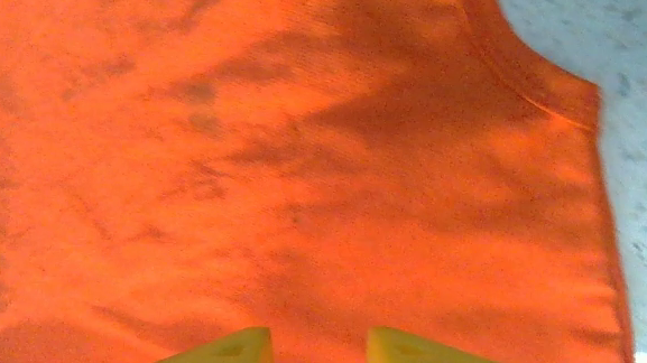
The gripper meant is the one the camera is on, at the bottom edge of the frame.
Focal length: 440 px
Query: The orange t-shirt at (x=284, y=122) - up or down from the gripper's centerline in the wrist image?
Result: Up
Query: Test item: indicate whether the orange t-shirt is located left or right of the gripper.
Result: Left
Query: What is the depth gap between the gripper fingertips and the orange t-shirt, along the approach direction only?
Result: 12.2cm
